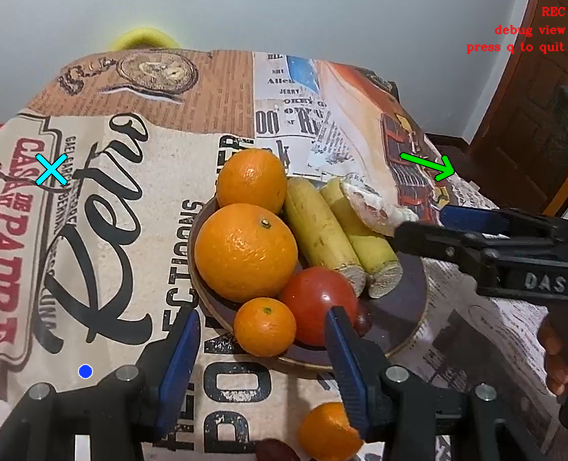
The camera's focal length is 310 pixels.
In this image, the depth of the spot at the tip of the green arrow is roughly 45.1 cm.
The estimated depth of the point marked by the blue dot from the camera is 14.9 cm.
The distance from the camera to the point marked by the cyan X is 25.6 cm.
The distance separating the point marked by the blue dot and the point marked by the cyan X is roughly 22.2 cm.
